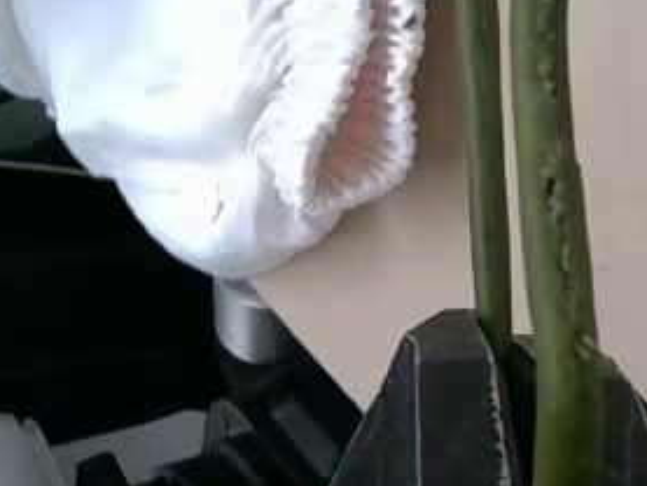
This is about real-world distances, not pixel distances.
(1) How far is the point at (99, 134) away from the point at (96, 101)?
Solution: 1.1 cm.
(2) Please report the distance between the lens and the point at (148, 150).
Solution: 26.7 cm.
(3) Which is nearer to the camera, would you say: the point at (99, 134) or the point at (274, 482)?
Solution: The point at (99, 134).
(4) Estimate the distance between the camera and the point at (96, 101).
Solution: 29.1 cm.
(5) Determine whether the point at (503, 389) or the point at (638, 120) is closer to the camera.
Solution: The point at (503, 389).
